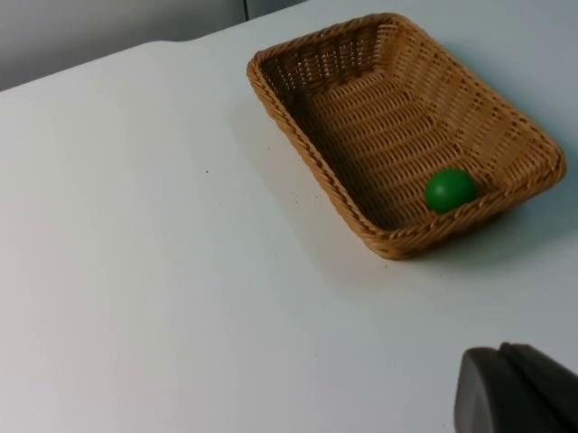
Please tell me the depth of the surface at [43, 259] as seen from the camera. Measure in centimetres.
51.9 centimetres
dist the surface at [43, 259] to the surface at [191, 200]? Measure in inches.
5.7 inches
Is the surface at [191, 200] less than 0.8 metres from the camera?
yes
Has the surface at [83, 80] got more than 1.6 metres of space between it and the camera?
no
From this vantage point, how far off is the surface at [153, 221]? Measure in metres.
0.541 metres
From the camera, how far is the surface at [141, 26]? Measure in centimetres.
74.9 centimetres
